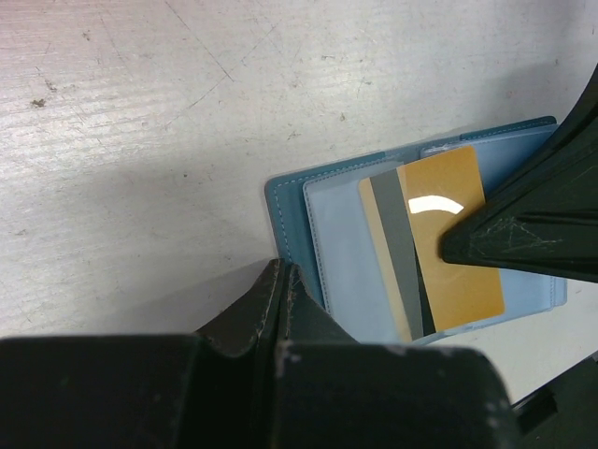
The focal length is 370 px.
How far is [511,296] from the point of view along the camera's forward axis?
18.5 centimetres

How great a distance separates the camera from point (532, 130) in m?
0.174

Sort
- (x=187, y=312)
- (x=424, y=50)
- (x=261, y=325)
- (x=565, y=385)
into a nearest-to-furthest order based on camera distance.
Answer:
(x=261, y=325), (x=187, y=312), (x=424, y=50), (x=565, y=385)

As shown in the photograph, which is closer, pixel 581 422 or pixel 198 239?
pixel 198 239

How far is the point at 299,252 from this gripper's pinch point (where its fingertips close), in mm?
11

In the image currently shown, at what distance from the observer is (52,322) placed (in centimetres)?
12.1

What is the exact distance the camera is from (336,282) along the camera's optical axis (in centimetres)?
16.1

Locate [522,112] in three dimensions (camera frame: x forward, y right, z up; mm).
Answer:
(202, 125, 64)

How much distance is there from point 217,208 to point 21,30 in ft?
0.258

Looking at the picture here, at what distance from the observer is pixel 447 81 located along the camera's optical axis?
177 mm

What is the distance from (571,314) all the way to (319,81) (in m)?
0.239

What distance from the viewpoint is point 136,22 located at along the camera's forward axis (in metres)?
0.119

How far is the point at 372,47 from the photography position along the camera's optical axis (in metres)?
0.157

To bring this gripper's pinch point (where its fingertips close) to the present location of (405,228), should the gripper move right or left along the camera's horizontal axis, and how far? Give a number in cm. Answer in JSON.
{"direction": "right", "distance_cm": 5.4}

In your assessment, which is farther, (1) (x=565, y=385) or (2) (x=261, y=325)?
(1) (x=565, y=385)

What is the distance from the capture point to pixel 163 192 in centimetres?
13.0

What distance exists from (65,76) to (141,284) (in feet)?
0.236

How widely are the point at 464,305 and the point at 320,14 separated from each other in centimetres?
14.4

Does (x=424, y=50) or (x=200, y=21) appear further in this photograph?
(x=424, y=50)

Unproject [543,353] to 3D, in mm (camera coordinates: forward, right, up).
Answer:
(243, 165, -83)

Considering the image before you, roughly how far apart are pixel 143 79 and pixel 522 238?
160mm

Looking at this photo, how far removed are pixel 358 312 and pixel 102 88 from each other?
133 mm

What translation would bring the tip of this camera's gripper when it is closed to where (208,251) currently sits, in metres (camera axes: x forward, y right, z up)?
(-0.010, -0.029, 0.009)

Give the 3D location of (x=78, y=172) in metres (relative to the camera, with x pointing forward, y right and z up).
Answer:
(0.118, -0.071, 0.018)

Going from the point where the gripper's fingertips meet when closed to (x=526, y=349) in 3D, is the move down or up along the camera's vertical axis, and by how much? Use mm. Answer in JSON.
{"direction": "down", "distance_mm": 61}

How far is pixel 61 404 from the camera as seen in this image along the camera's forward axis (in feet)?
0.099

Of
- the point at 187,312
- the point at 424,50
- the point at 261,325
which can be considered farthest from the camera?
the point at 424,50
